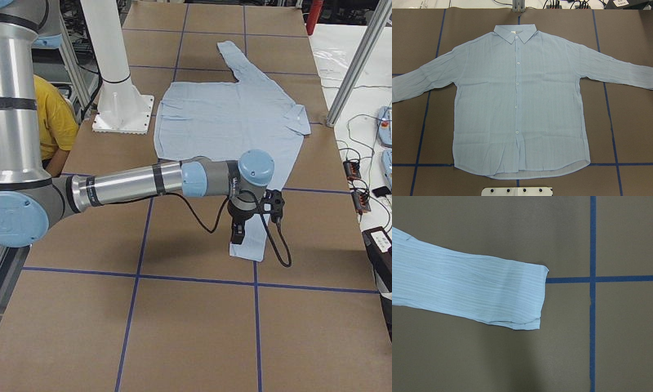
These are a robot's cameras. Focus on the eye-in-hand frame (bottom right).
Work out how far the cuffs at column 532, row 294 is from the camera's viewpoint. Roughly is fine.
Roughly 0.34 m.
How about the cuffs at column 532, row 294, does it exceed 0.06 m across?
No.
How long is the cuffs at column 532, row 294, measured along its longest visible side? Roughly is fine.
Roughly 0.12 m.
